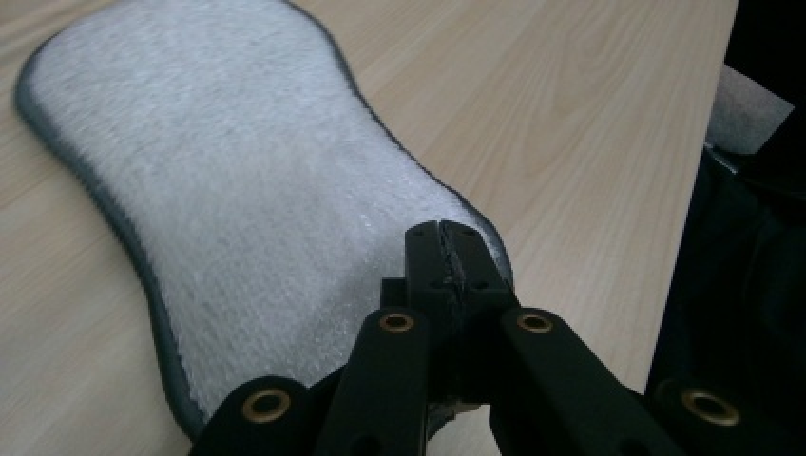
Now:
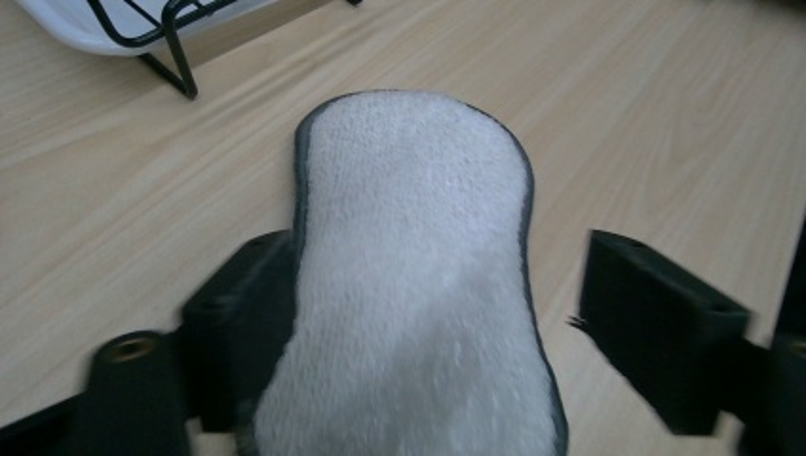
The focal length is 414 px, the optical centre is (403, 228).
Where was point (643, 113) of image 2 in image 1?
[523, 59]
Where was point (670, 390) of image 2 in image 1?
on the gripper
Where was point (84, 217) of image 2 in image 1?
out of view
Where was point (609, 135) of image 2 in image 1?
[481, 88]
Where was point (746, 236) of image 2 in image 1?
[638, 193]
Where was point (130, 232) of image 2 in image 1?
out of view
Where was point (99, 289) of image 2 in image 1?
out of view
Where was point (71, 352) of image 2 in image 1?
out of view
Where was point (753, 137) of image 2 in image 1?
[646, 81]
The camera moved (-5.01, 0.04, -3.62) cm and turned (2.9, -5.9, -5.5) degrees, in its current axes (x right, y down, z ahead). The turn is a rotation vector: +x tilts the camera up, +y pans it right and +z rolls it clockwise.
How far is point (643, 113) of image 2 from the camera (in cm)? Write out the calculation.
In image 1: (523, 59)
Lens distortion: small
Corrected for the turn = (523, 59) rotated by (-2.9, 5.9, 5.5) degrees = (583, 92)
Shift in x = 583 - 643 = -60 px
Pixels from centre = 583 - 403 = 180 px
Depth = (focal length × move right - pixels from centre × move ahead) / shift = (414 × (-5.01) - 180 × (-3.62)) / (-60) = (-2074.14 - (-651.6)) / (-60) = -1422.54 / (-60) = 23.7 cm
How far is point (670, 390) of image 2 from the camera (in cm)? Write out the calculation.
In image 1: it moves with the camera, so can't triangulate
Depth by eye ≈ 7.0 cm
